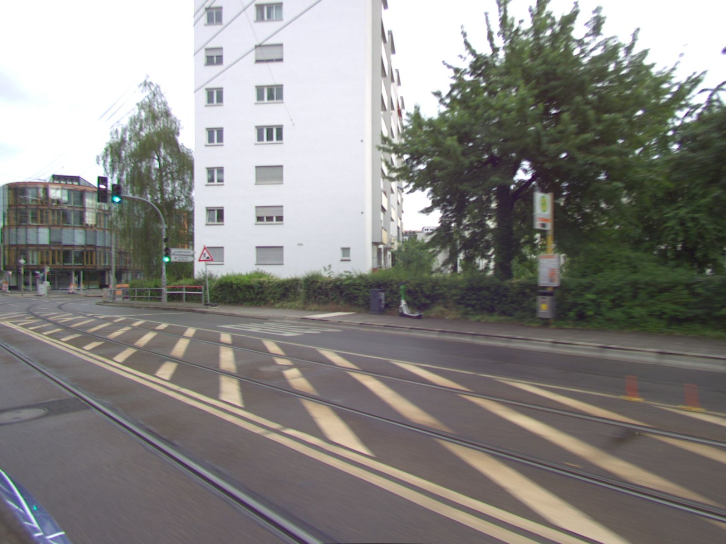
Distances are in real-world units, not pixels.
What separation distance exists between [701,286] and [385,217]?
32809 mm

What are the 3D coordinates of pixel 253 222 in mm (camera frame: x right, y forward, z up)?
(-7616, 32001, 3396)

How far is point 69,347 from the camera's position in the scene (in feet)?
34.7

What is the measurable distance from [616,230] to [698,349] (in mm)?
10086

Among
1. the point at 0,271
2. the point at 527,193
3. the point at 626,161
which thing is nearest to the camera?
the point at 626,161

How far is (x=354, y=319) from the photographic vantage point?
51.3 feet

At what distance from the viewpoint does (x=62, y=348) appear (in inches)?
401

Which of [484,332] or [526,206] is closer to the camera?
[484,332]

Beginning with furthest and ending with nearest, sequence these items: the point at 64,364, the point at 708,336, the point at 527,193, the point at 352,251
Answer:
the point at 352,251
the point at 527,193
the point at 708,336
the point at 64,364

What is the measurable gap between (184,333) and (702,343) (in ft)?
41.6

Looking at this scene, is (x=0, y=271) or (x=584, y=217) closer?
(x=584, y=217)

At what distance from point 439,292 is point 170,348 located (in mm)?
8393

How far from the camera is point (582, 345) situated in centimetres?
916

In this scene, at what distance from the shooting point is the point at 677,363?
7.85 metres

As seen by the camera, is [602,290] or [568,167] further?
[568,167]

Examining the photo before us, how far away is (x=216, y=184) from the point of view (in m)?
32.6

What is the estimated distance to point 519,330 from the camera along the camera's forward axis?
11607mm

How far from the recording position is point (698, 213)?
1874 centimetres

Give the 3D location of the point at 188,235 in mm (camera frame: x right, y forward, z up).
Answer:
(-13715, 35997, 2789)

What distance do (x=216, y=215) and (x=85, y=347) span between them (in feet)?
76.4

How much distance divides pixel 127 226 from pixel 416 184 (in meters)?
25.4

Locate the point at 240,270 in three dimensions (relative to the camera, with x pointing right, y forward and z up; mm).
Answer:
(-8601, 32123, 114)

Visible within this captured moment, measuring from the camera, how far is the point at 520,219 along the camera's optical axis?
1782cm
